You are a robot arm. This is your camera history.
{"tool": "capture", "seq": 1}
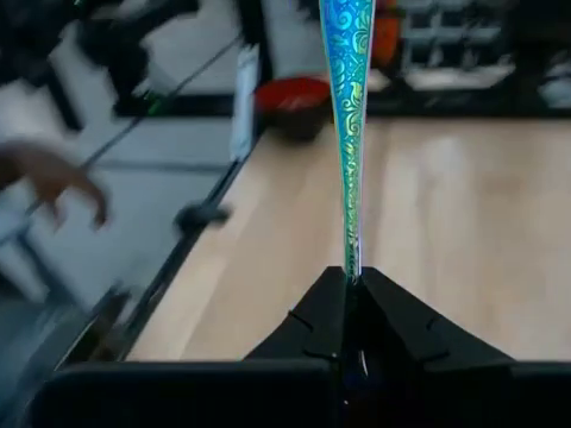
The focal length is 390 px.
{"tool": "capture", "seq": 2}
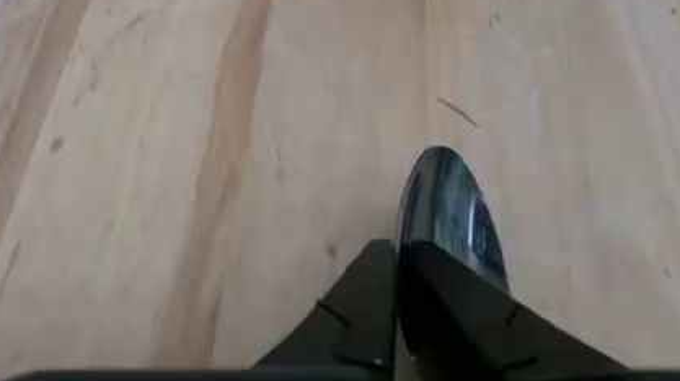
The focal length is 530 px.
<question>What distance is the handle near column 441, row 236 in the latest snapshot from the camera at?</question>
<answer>0.11 m</answer>
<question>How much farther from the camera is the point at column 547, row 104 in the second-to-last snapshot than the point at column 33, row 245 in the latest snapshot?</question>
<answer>0.37 m</answer>
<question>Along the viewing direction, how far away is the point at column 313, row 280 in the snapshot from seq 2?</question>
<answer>0.11 m</answer>
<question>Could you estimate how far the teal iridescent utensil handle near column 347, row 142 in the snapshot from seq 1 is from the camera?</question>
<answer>0.11 m</answer>
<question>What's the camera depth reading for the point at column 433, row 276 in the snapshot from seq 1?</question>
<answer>0.32 m</answer>
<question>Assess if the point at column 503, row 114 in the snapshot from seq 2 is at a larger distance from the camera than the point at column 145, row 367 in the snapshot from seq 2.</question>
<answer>yes</answer>
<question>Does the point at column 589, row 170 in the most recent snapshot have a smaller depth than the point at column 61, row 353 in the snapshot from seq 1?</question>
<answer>yes</answer>
